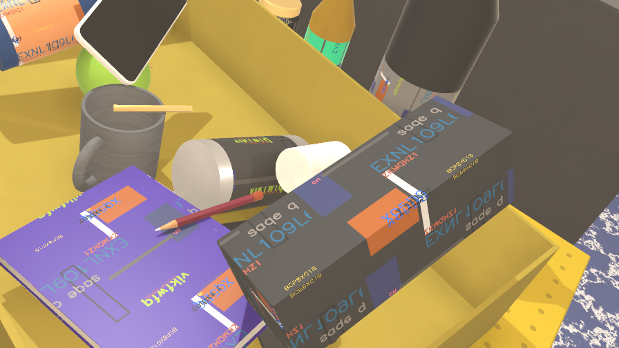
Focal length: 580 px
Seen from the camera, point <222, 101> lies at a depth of 725 millimeters.
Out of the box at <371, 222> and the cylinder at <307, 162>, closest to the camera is the box.
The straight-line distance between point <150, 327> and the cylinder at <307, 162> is 198 millimeters.
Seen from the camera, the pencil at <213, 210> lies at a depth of 476 millimeters.
